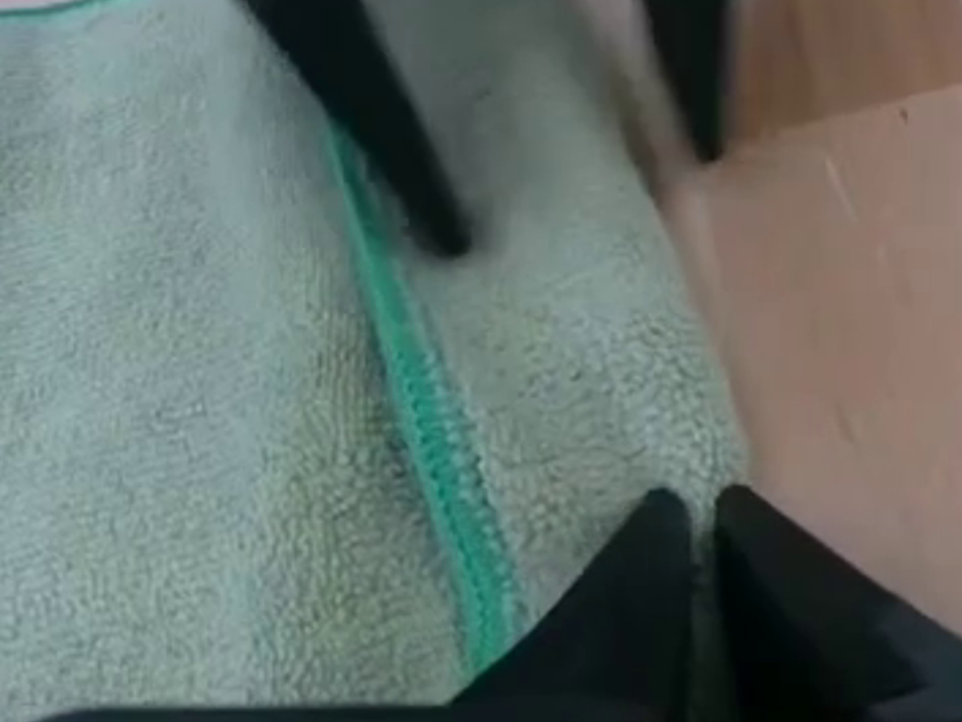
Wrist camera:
Q: The sage green towel @ (88, 478), relative to the gripper: left side or right side?
A: Left.
Q: Which horizontal and vertical shift centers the end effector on the teal stitched hem @ (431, 420)? I need it in cm. Round it.
A: 4 centimetres left, 1 centimetre up.
Q: At what distance from the camera does the sage green towel @ (88, 478) appear? I need it in cm. Round it.
A: 14 centimetres.
